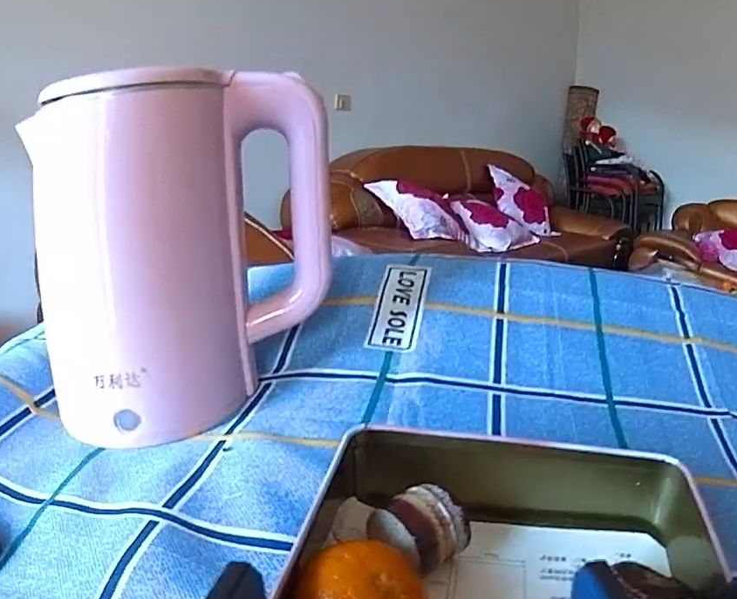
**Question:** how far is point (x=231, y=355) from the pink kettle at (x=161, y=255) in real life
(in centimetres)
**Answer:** 8.1 centimetres

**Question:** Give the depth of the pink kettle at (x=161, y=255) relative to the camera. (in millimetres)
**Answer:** 279 millimetres

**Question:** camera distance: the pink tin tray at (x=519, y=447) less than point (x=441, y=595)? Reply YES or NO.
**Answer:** NO

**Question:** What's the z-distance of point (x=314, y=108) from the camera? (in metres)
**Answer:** 0.304 metres

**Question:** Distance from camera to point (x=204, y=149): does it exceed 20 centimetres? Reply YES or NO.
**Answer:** YES

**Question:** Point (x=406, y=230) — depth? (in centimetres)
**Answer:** 235.4 centimetres

